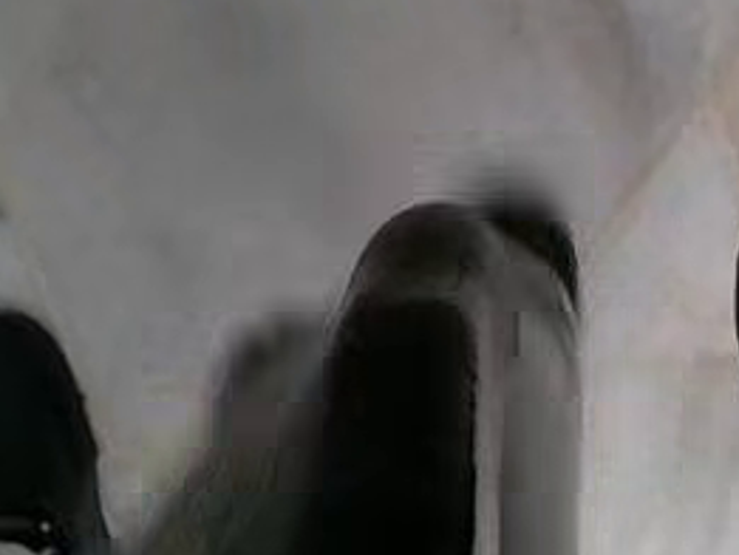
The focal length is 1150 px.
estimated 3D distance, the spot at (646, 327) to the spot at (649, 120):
11 centimetres.
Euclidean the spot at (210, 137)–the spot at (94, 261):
10 centimetres.
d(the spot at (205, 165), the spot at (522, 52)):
19 centimetres.
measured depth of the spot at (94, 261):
68 centimetres.
